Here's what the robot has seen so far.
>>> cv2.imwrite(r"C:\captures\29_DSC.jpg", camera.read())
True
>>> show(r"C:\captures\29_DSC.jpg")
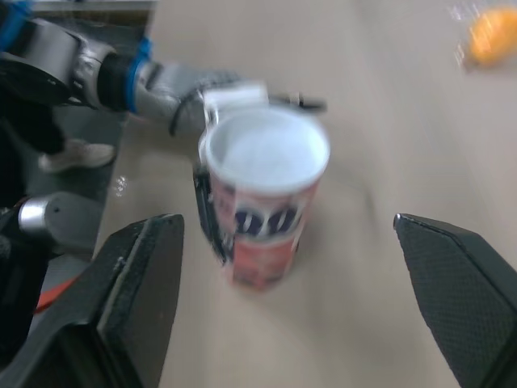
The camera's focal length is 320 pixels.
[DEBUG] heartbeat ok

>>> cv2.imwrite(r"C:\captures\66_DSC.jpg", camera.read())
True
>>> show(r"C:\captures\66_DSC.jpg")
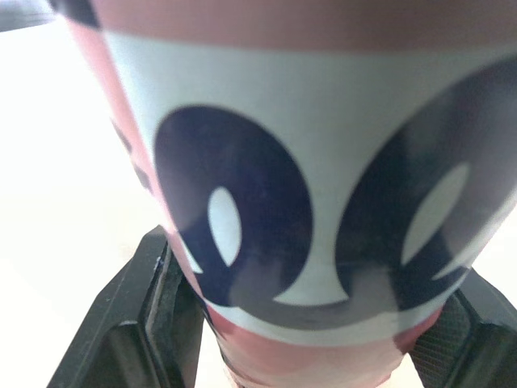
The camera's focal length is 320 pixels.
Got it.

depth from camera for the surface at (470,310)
63mm
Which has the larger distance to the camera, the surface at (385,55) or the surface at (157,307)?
the surface at (157,307)
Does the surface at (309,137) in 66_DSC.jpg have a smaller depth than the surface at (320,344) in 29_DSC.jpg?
yes
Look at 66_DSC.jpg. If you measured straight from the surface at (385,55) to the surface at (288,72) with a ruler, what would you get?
13mm
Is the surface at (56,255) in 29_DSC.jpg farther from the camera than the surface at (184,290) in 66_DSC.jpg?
yes
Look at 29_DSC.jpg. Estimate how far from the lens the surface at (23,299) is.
352mm
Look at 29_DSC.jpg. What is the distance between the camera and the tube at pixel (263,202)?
160mm
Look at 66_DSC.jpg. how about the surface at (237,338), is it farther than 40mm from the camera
yes
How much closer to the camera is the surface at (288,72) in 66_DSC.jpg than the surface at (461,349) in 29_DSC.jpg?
27mm
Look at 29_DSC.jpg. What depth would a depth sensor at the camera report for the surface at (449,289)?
75mm
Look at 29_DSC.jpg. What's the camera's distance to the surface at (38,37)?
299mm
